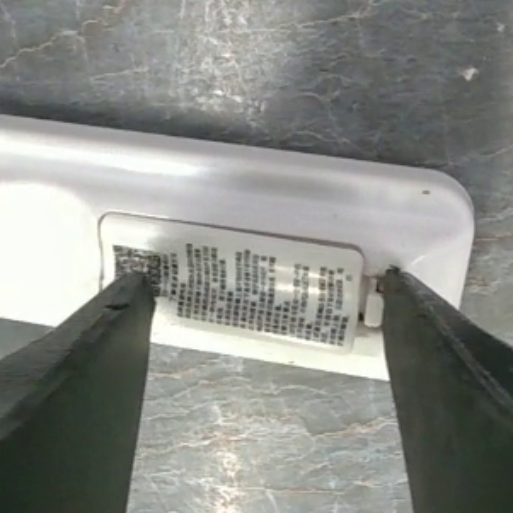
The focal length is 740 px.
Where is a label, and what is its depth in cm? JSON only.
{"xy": [244, 283], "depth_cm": 15.7}
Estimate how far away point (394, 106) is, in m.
0.16
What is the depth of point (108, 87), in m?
0.17
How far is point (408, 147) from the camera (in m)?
0.16
